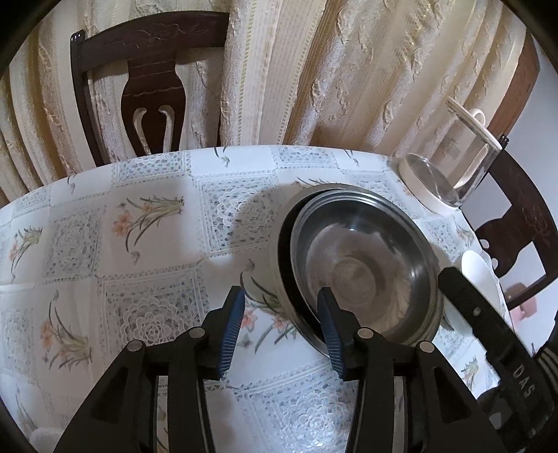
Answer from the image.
What's the distance from my viewpoint to point (401, 271) in m? Format: JSON

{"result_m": 0.189}

What's the distance from my viewpoint to point (212, 256) in m? Format: JSON

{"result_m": 0.178}

Let me know the depth of point (241, 359). (in m) Format: JSON

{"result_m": 0.137}

what is distance of point (133, 272) to the camera
(in m) Format: JSON

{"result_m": 0.150}

